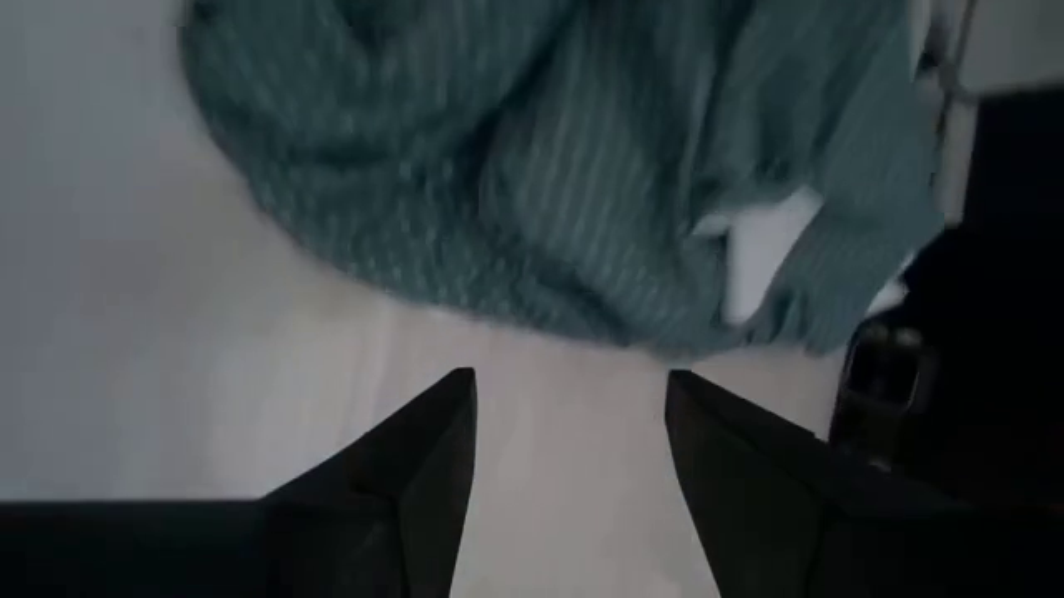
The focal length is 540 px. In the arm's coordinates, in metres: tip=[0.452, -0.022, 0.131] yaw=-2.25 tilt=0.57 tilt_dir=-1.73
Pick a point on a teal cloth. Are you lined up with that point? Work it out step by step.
Teal cloth: at (489, 147)
Where the gripper would land: (416, 332)
Gap right in the image ≈ 0.022 m
Gap up in the image ≈ 0.069 m
Image right, in the arm's axes = (cos(yaw), sin(yaw)) = (cos(-2.25), sin(-2.25)) = (-0.628, -0.778)
Image up, in the arm's axes = (-sin(yaw), cos(yaw)) = (0.778, -0.628)
Move = gap right × image right + gap up × image up = 0.022 × (-0.628, -0.778) + 0.069 × (0.778, -0.628) = (0.040, -0.060) m
New position = tip + move = (0.452, -0.022) + (0.040, -0.060) = (0.492, -0.082) m
Distance to move = √(0.040² + (-0.060)²) = 0.072 m
Lined up (within 0.02 m)? 0.072 ≥ 0.02, so no
